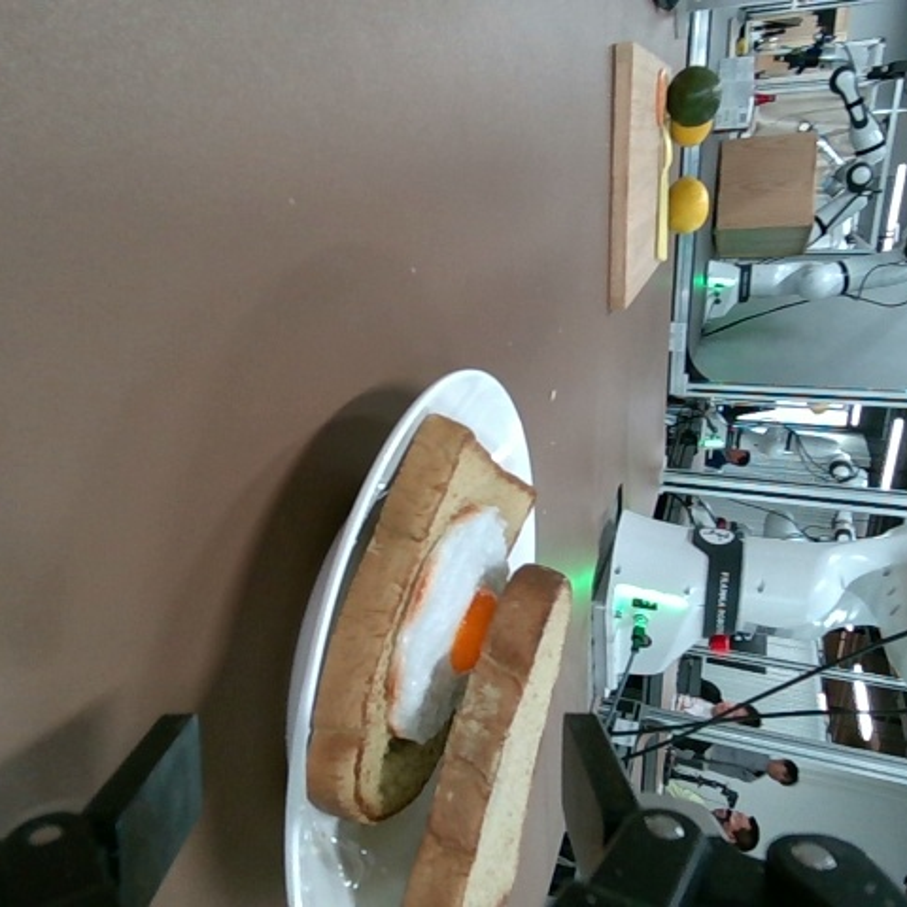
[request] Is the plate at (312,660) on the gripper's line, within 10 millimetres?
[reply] No.
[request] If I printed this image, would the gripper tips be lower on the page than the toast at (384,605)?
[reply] Yes.
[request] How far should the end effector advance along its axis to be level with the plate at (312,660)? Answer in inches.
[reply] 0.4
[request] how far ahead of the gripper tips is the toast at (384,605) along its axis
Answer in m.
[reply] 0.067
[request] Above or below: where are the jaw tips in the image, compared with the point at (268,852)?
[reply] Above.
